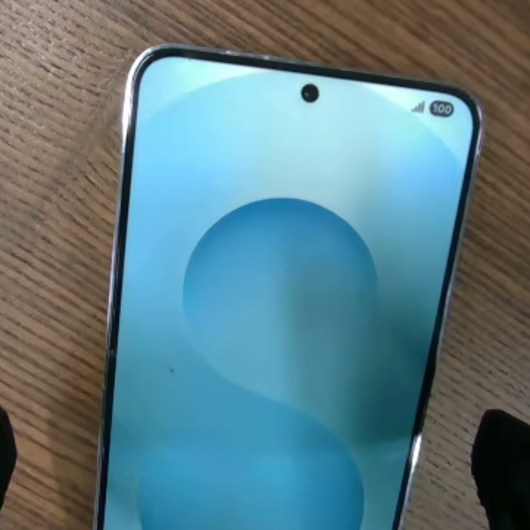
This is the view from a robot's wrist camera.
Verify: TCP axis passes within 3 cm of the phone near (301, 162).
Nope
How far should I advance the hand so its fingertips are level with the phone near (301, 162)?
2.6 cm
